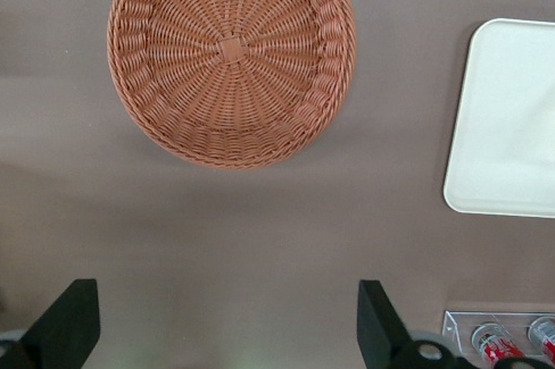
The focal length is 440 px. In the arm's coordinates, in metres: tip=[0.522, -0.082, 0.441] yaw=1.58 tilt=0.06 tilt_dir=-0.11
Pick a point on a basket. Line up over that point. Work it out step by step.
Basket: at (232, 41)
Spot straight below the gripper: (255, 114)
Error right in the image ≈ -0.028 m
Error up in the image ≈ 0.093 m
Image right, in the arm's axes = (cos(yaw), sin(yaw)) = (cos(1.58), sin(1.58)) = (-0.009, 1.000)
Image up, in the arm's axes = (-sin(yaw), cos(yaw)) = (-1.000, -0.009)
Move = error right * image right + error up * image up = -0.028 * (-0.009, 1.000) + 0.093 * (-1.000, -0.009) = (-0.093, -0.029) m
Goal = tip + move = (0.522, -0.082) + (-0.093, -0.029) = (0.429, -0.111) m
Distance to move = sqrt((-0.093)^2 + (-0.029)^2) = 0.097 m
Lined up before moving (within 0.02 m)? 0.097 >= 0.02, so no
